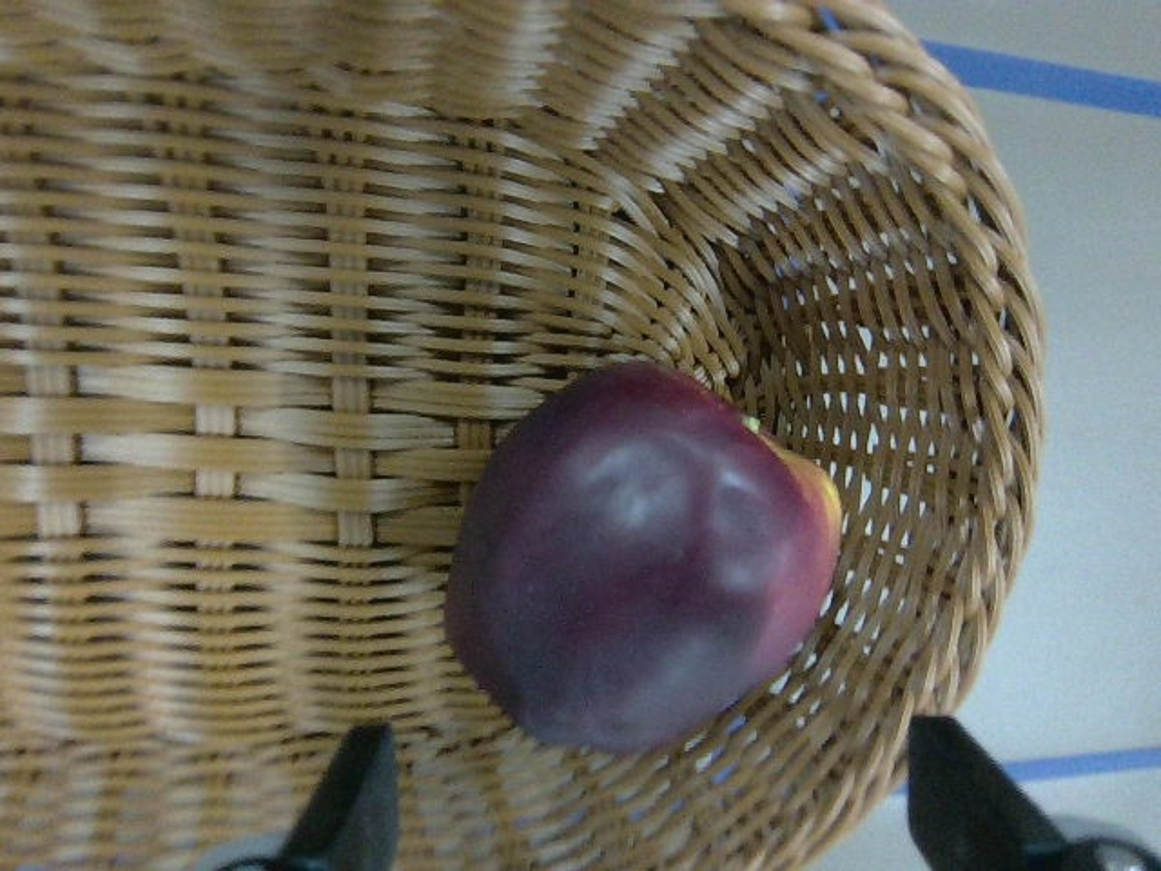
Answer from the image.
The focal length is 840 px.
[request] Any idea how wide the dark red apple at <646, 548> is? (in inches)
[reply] Something like 3.4 in.
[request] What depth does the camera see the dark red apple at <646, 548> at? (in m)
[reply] It's roughly 0.180 m from the lens.
